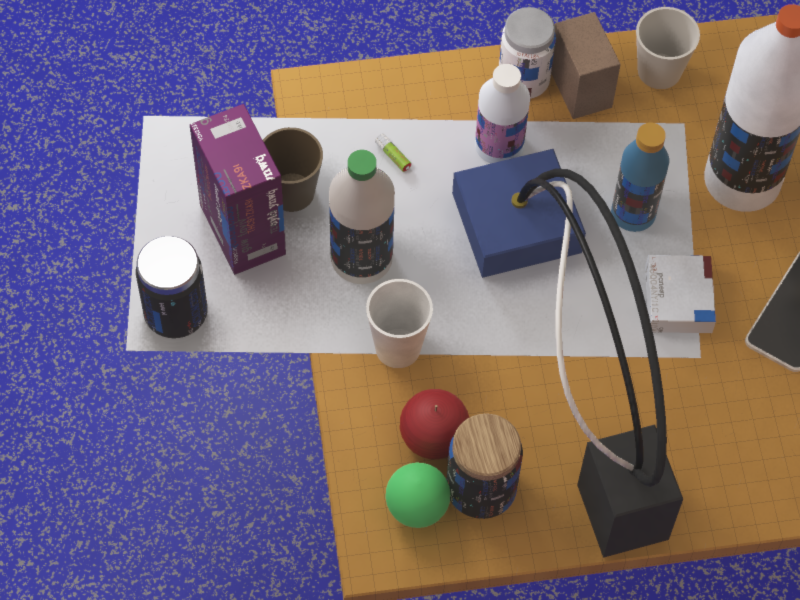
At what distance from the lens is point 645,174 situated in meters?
2.229

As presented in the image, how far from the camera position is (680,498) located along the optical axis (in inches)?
81.11

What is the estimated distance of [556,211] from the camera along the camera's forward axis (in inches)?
90.02

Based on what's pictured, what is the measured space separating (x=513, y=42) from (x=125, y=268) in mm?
976

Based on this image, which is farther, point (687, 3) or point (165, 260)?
point (687, 3)

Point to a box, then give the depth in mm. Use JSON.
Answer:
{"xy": [239, 188], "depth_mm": 2154}

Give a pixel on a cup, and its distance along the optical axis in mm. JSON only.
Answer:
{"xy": [399, 321], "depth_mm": 2254}

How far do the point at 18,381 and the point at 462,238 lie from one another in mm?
947

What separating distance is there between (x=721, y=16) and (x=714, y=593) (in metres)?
0.978

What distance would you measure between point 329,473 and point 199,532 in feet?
2.505

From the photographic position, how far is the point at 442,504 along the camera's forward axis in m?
2.122

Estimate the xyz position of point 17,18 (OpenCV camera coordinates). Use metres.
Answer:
(-0.608, -0.447, 3.315)

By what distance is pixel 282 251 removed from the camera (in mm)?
2300

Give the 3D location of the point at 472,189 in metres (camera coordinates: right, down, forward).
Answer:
(0.080, -0.122, 2.298)

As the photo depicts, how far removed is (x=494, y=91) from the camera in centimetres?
227.3

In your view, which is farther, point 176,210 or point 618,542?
point 176,210

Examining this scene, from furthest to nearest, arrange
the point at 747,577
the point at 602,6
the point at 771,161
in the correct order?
the point at 602,6 → the point at 747,577 → the point at 771,161

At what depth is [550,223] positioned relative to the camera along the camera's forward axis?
2.279 metres

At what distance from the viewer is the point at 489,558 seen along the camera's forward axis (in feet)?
7.044
